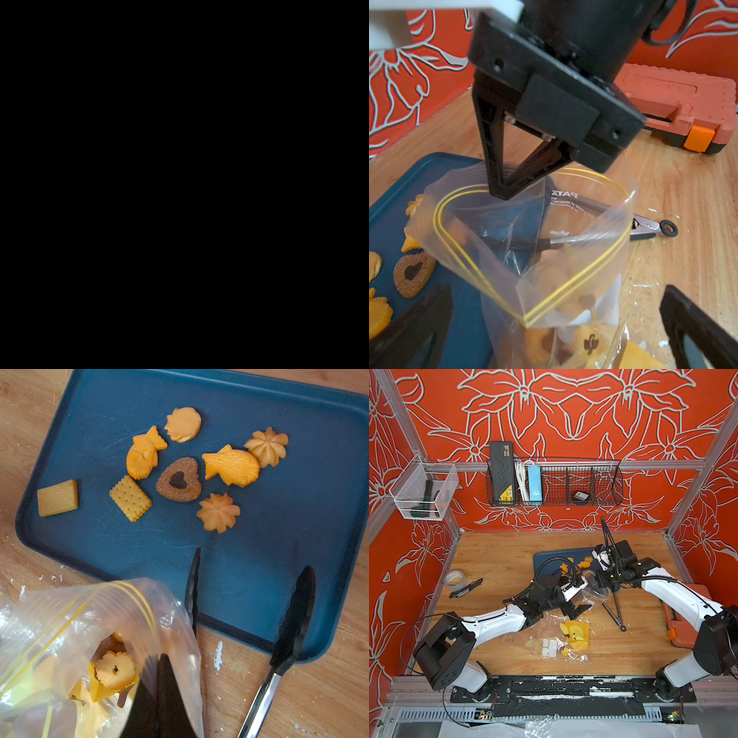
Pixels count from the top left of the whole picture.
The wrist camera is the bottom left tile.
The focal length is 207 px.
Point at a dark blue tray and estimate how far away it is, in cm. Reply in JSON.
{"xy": [284, 535], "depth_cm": 22.2}
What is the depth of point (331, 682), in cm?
20.2
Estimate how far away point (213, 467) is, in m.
0.235
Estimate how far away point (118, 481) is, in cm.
26.4
